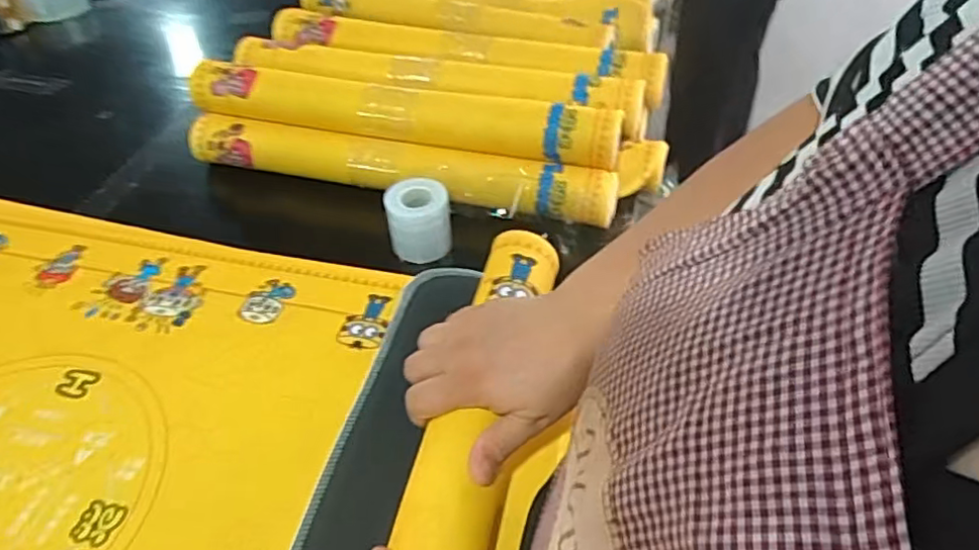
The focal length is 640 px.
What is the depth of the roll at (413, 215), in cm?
67.1
